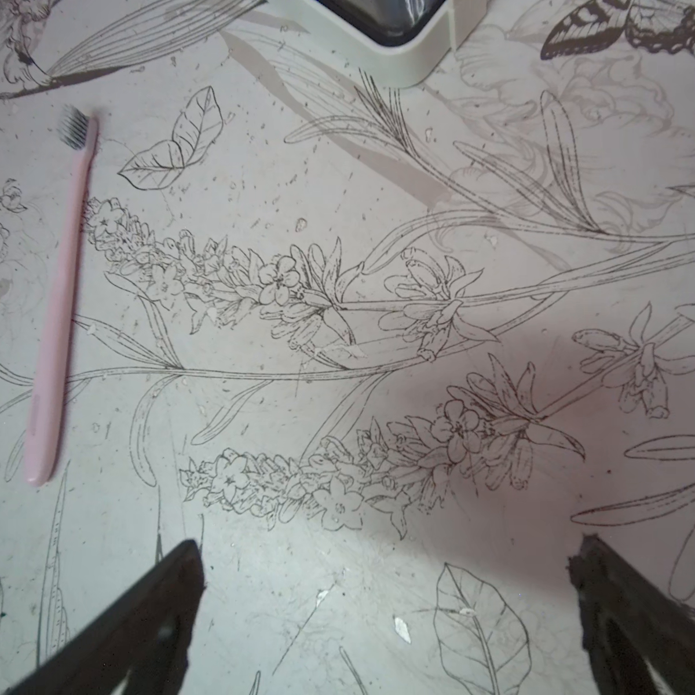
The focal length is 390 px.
Euclidean distance to the pale pink plastic toothbrush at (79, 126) from fingertips:
0.254 m.
